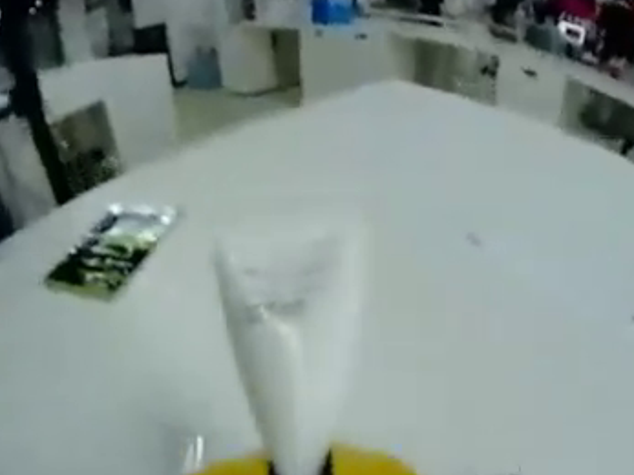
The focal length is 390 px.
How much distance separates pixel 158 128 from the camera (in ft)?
6.302

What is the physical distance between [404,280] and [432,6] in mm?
5740

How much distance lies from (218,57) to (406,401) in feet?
13.495

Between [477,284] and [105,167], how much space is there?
2108 mm

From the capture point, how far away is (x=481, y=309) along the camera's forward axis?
304mm

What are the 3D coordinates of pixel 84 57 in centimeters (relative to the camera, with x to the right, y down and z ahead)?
(-299.9, -248.6, 398.4)

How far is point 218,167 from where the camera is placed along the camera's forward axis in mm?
545

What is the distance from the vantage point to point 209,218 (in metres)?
0.432

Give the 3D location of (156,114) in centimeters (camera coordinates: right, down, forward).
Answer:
(-85.5, -68.7, 187.0)

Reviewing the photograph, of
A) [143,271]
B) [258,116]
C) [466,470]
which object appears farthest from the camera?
[258,116]

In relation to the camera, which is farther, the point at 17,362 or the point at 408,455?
the point at 17,362

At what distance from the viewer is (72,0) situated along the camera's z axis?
137.84 inches

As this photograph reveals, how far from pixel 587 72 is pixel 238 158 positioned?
103.76 inches

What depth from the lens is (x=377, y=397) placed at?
0.793 feet

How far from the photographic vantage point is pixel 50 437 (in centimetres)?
20.3

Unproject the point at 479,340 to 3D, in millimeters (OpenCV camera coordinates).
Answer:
(130, 79, 277)

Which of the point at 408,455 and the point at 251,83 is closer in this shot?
the point at 408,455

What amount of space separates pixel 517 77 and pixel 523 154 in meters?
1.595

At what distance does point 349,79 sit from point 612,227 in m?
2.463

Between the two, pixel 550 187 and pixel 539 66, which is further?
pixel 539 66

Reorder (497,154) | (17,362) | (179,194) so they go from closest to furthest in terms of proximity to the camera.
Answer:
(17,362), (179,194), (497,154)

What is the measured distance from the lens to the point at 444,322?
0.965ft

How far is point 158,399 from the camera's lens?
0.240 m
